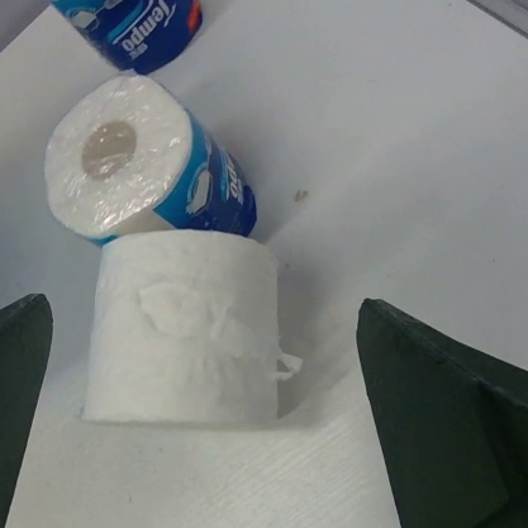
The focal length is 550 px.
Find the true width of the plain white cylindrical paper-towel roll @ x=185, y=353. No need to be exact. 10cm
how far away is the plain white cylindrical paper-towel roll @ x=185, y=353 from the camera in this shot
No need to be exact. 27cm
